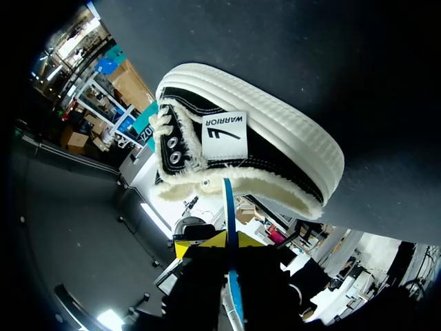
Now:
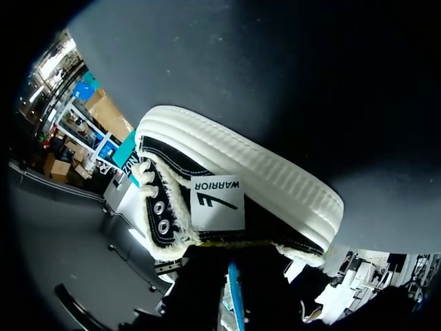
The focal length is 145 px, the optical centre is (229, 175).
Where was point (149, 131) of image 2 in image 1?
[171, 82]
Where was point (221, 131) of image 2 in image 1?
[235, 81]
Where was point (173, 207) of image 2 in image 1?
[186, 141]
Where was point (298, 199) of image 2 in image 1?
[299, 136]
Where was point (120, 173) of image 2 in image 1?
[138, 148]
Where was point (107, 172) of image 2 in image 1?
[125, 146]
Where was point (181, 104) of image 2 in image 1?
[204, 62]
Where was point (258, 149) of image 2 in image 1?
[266, 95]
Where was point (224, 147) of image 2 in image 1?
[236, 91]
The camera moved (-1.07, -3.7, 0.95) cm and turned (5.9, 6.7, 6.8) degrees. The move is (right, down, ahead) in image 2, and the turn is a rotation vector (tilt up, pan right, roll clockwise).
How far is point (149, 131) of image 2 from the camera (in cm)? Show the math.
Match in image 1: (171, 82)
Lens distortion: too large to triangulate
Depth: about 11.6 cm
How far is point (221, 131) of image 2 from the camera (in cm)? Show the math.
Match in image 1: (235, 81)
Lens distortion: too large to triangulate
Depth: about 10.5 cm
